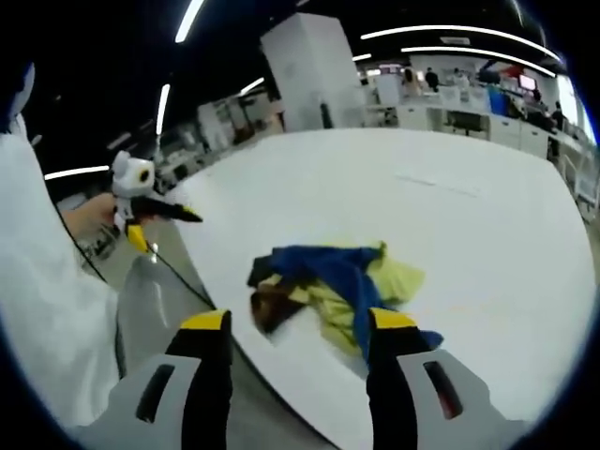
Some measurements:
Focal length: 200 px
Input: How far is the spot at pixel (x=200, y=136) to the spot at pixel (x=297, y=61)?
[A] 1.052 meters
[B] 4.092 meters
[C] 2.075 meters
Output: B
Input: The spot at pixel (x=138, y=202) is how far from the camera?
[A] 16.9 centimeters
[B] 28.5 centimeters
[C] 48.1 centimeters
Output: B
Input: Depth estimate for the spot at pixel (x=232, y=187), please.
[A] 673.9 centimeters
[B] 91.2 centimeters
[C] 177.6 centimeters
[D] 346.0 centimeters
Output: B
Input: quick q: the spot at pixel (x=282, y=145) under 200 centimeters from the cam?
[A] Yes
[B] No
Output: A
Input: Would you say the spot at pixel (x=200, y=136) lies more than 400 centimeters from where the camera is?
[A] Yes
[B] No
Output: A
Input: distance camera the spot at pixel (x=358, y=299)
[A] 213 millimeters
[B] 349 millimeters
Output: A
